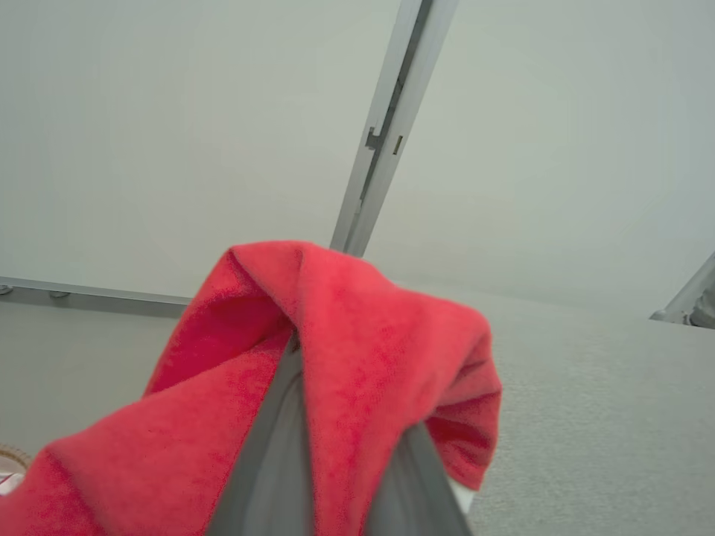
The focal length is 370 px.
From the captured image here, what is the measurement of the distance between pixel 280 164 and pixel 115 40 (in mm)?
296

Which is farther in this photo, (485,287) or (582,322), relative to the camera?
(485,287)

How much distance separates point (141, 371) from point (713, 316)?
5.097 feet

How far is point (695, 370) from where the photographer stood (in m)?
0.50

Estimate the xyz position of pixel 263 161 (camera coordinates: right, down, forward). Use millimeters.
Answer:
(-163, -184, 619)

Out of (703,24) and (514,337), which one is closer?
(514,337)

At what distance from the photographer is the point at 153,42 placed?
487mm

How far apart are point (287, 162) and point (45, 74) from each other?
0.38 meters

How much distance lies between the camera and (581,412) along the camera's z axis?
360 mm

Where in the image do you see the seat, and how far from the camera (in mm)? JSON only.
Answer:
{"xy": [628, 417], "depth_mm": 374}

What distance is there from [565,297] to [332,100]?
0.75 meters

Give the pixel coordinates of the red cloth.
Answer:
(354, 336)

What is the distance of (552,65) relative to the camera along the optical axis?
2.062 ft

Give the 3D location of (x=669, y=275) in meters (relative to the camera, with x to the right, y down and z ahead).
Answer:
(0.798, 0.020, 0.978)

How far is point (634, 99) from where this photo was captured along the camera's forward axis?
2.265 feet

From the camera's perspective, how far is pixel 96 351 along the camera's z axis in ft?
2.11

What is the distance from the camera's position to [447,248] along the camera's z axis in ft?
2.62

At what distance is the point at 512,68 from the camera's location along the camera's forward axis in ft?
2.03

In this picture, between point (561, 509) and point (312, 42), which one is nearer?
point (561, 509)
